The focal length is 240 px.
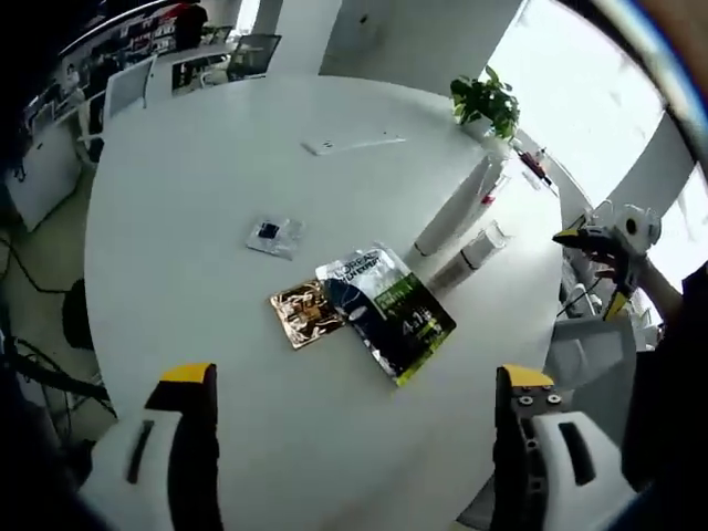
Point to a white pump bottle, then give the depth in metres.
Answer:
[469,257], 0.229 metres

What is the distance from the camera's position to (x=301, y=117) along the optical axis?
46.8 cm

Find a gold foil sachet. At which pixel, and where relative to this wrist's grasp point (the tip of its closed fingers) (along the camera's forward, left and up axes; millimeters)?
(305,312), offset (111, 52, 2)

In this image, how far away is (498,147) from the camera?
2.751 ft

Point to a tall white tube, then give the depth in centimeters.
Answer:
(456,210), 22.3 centimeters

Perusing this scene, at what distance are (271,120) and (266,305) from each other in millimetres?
438

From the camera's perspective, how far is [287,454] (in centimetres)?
15.5

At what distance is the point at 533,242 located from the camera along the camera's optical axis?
503 mm

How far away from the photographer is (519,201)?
24.44 inches

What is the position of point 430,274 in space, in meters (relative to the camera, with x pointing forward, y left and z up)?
(0.316, -0.101, -0.013)

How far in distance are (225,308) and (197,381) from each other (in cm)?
15.3

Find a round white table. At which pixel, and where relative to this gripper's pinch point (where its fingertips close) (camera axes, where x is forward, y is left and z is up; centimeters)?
[199,199], offset (14.4, 22.5, 14.5)

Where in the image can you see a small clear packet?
[272, 233]

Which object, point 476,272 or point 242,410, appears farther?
point 476,272

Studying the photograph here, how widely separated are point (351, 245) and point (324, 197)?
0.09 m

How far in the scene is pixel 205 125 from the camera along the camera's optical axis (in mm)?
367

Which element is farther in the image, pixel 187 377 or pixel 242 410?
pixel 242 410

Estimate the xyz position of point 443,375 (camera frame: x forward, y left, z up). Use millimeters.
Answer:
(241, -100, -130)

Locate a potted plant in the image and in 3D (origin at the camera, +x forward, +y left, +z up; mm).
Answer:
[487, 103], at (694, -543, 684)

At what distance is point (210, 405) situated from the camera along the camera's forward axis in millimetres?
68

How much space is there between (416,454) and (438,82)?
2886mm

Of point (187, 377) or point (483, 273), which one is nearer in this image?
point (187, 377)

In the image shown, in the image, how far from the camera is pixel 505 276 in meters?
0.37
